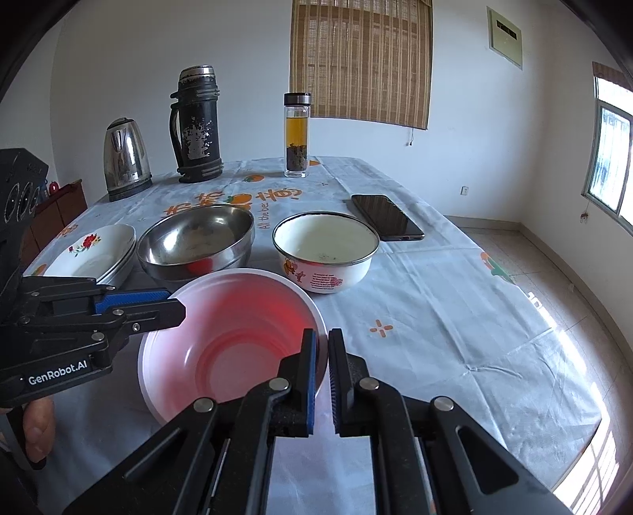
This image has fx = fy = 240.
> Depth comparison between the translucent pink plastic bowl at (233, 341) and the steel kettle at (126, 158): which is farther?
steel kettle
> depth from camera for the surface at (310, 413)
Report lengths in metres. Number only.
0.072
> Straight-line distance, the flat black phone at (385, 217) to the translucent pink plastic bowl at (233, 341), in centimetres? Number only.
30.6
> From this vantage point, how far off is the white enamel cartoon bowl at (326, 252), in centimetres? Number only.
28.4
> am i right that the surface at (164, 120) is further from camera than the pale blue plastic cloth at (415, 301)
Yes
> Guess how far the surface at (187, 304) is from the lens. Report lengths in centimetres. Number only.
14.8
